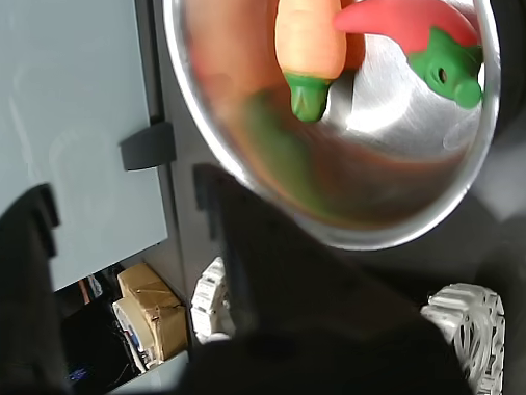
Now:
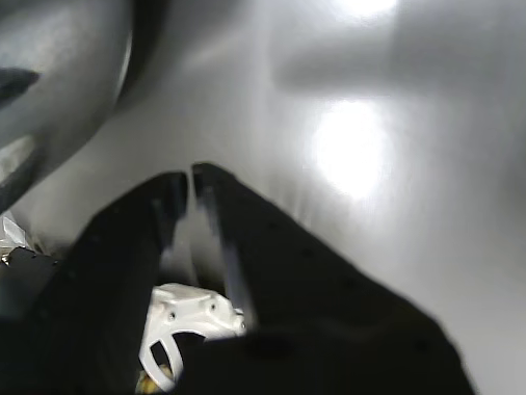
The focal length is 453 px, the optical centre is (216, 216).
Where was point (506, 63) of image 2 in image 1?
out of view
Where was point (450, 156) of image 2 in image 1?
out of view
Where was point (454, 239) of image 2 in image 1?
out of view
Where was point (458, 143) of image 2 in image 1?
out of view
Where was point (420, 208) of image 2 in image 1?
out of view
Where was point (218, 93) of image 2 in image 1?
out of view
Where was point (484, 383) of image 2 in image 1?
out of view
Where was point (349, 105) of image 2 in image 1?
out of view
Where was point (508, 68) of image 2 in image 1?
out of view
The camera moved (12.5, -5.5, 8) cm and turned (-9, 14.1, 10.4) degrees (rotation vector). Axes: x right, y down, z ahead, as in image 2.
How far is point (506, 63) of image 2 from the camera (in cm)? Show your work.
Same point in image 1: out of view, so can't triangulate
Estimated depth ≈ 8.6 cm
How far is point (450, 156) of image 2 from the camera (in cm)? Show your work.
Same point in image 1: out of view, so can't triangulate
Estimated depth ≈ 11.3 cm
